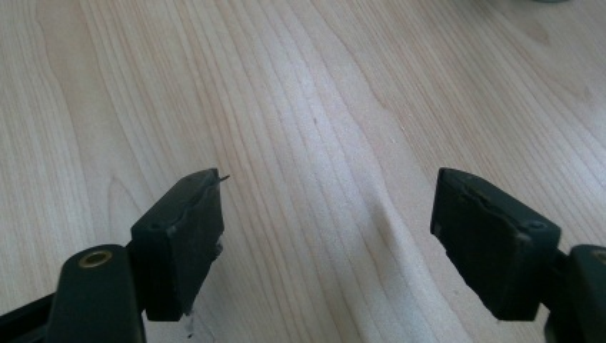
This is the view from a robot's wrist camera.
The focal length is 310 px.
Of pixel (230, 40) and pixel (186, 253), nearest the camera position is pixel (186, 253).
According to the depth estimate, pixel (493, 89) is 153 mm from the camera.
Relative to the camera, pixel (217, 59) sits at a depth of 153 mm.
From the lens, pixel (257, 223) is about 135 mm away.
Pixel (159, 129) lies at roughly 144 mm from the camera.
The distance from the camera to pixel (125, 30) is 155 mm.
